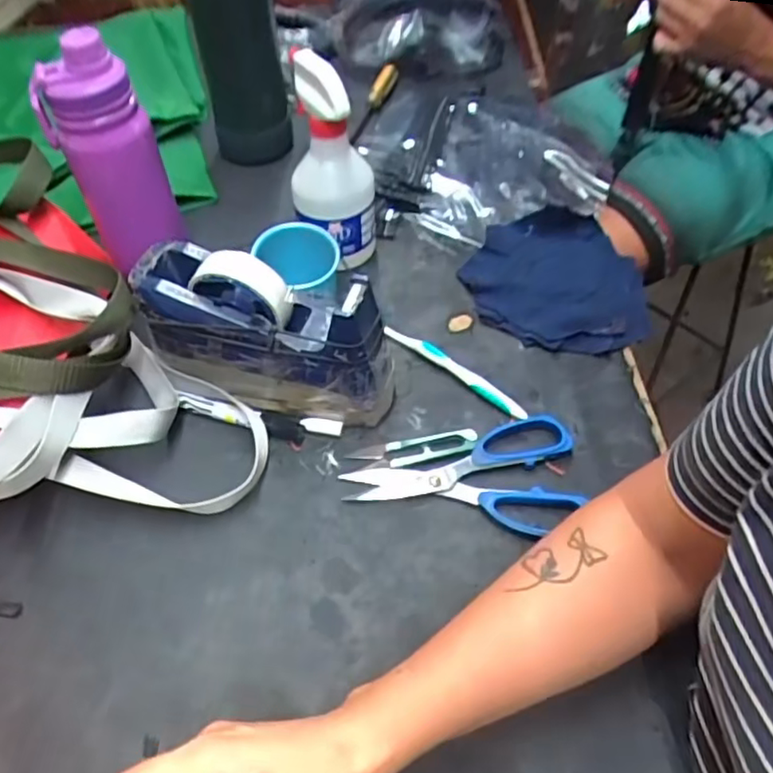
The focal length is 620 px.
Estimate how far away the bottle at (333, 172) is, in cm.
57.1
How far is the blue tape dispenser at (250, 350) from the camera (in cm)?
50.0
